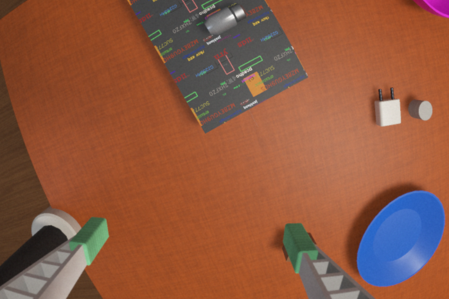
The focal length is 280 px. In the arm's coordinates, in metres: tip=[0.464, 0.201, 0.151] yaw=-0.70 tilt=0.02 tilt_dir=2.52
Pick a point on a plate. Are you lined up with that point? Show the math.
Plate: at (401, 239)
Going straight down, the gripper lands at: (210, 146)
Error right in the picture ≈ 0.297 m
Error up in the picture ≈ -0.135 m
Picture right, in the arm's axes = (cos(yaw), sin(yaw)) = (cos(-0.70), sin(-0.70)) = (0.765, -0.644)
Picture up, in the arm's axes = (-sin(yaw), cos(yaw)) = (0.644, 0.765)
Move = error right × picture right + error up × picture up = 0.297 × (0.765, -0.644) + (-0.135) × (0.644, 0.765) = (0.140, -0.295) m
Target = tip + move = (0.464, 0.201) + (0.140, -0.295) = (0.604, -0.094) m
Distance to move = √(0.140² + (-0.295)²) = 0.327 m
Lined up (within 0.02 m)? 0.327 ≥ 0.02, so no
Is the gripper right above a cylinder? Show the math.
Cylinder: at (420, 110)
Going straight down, the gripper lands at: (210, 146)
Error right in the picture ≈ 0.268 m
Error up in the picture ≈ 0.062 m
Picture right, in the arm's axes = (cos(yaw), sin(yaw)) = (cos(-0.70), sin(-0.70)) = (0.765, -0.644)
Picture up, in the arm's axes = (-sin(yaw), cos(yaw)) = (0.644, 0.765)
Move = error right × picture right + error up × picture up = 0.268 × (0.765, -0.644) + 0.062 × (0.644, 0.765) = (0.245, -0.125) m
Target = tip + move = (0.464, 0.201) + (0.245, -0.125) = (0.709, 0.076) m
Distance to move = √(0.245² + (-0.125)²) = 0.275 m
Lined up (within 0.02 m)? 0.275 ≥ 0.02, so no
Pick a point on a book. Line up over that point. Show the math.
Book: at (223, 58)
Going straight down, the gripper lands at: (210, 146)
Error right in the picture ≈ 0.012 m
Error up in the picture ≈ 0.100 m
Picture right, in the arm's axes = (cos(yaw), sin(yaw)) = (cos(-0.70), sin(-0.70)) = (0.765, -0.644)
Picture up, in the arm's axes = (-sin(yaw), cos(yaw)) = (0.644, 0.765)
Move = error right × picture right + error up × picture up = 0.012 × (0.765, -0.644) + 0.100 × (0.644, 0.765) = (0.074, 0.069) m
Target = tip + move = (0.464, 0.201) + (0.074, 0.069) = (0.538, 0.270) m
Distance to move = √(0.074² + 0.069²) = 0.101 m
Lined up already (within 0.02 m)? 0.101 ≥ 0.02, so no
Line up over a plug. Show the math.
Plug: at (225, 19)
Going straight down, the gripper lands at: (210, 146)
Error right in the picture ≈ 0.013 m
Error up in the picture ≈ 0.138 m
Picture right, in the arm's axes = (cos(yaw), sin(yaw)) = (cos(-0.70), sin(-0.70)) = (0.765, -0.644)
Picture up, in the arm's axes = (-sin(yaw), cos(yaw)) = (0.644, 0.765)
Move = error right × picture right + error up × picture up = 0.013 × (0.765, -0.644) + 0.138 × (0.644, 0.765) = (0.099, 0.097) m
Target = tip + move = (0.464, 0.201) + (0.099, 0.097) = (0.563, 0.298) m
Distance to move = √(0.099² + 0.097²) = 0.139 m
Lined up already (within 0.02 m)? 0.139 ≥ 0.02, so no
